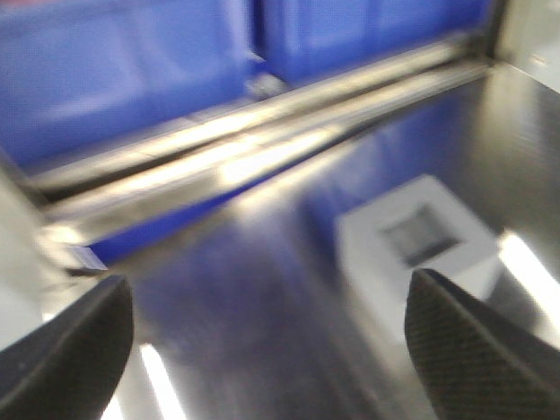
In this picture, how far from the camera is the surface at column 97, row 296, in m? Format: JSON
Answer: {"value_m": 0.099}
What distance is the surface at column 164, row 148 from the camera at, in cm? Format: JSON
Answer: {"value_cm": 48.7}
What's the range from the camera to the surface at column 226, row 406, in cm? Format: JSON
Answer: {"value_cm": 36.6}
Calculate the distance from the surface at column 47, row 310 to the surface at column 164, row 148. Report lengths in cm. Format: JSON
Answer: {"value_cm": 20.4}
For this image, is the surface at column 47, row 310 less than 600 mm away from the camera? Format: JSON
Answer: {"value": true}
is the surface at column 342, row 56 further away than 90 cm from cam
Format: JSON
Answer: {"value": false}
